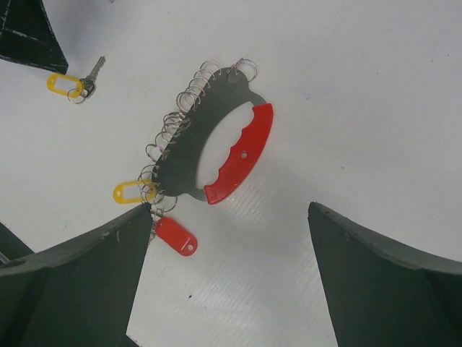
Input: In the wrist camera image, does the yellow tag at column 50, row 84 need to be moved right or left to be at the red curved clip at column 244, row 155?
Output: right
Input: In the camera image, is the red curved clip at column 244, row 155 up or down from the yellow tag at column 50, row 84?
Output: down
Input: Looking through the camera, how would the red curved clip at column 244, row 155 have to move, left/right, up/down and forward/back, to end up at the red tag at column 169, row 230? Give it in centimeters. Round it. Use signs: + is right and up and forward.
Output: (-8, -8, +0)
